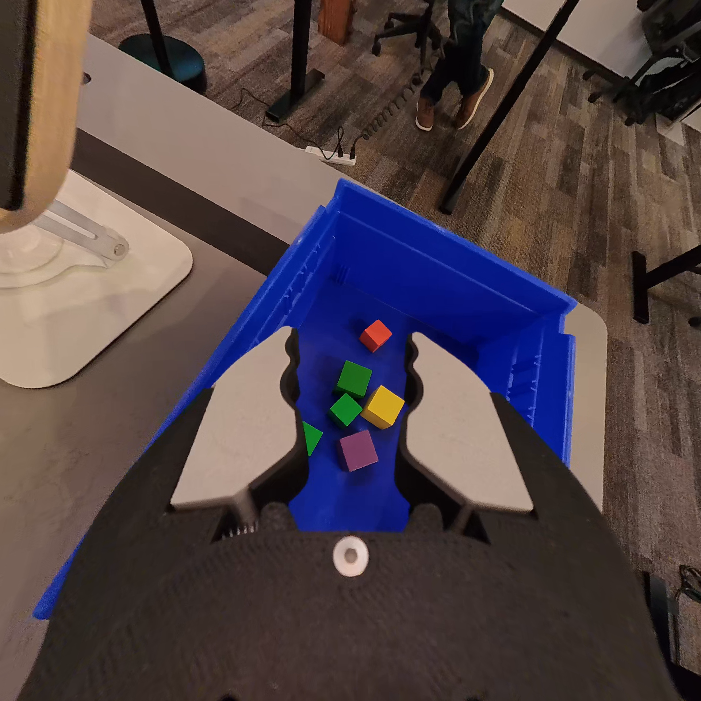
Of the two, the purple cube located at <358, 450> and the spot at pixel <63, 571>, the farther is the purple cube located at <358, 450>.
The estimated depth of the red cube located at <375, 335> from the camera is 27.4 cm.
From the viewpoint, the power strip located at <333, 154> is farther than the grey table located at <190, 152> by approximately 110.9 cm.
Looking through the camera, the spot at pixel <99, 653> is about 4.0 cm away.
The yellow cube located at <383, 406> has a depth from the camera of 24.3 cm.
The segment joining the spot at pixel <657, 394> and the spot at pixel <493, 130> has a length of 155.6 cm.
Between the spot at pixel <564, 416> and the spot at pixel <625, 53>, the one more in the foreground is the spot at pixel <564, 416>.
